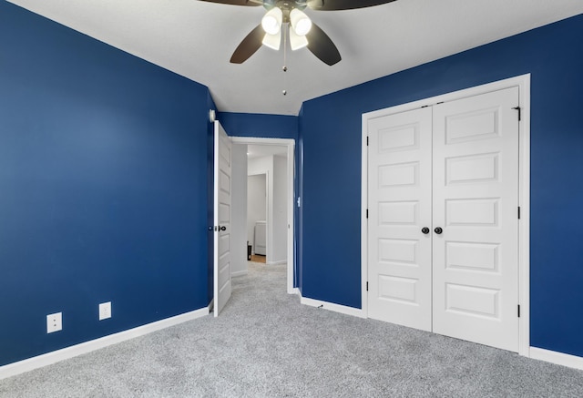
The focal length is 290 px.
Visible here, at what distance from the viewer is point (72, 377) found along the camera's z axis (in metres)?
1.89

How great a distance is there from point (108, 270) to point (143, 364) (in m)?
0.80

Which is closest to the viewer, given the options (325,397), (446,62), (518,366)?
(325,397)

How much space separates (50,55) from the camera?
6.78 ft

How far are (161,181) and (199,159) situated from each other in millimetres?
497

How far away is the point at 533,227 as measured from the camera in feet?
7.09

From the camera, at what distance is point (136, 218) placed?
252 centimetres

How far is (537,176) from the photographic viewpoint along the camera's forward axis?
2.15 m

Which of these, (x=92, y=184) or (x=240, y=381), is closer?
(x=240, y=381)

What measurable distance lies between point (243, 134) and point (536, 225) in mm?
3165

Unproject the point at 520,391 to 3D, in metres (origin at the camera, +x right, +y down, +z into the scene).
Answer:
(1.39, 1.17, 1.76)

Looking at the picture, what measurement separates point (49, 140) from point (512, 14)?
332 cm

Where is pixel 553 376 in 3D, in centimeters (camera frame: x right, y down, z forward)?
(172, 117, 191)

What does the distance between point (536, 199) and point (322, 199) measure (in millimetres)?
1887

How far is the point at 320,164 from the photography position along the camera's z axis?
3.36 meters

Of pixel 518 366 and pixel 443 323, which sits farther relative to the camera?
pixel 443 323

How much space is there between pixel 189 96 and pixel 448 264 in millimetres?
2957

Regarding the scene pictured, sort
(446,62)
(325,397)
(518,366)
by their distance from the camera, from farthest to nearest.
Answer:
(446,62) → (518,366) → (325,397)

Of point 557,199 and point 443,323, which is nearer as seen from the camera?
point 557,199

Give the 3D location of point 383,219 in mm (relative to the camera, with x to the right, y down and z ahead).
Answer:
(922, 200, 2896)

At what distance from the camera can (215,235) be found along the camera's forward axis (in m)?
2.94

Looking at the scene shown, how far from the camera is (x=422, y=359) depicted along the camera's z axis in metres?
2.13

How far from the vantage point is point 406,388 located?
1782 mm
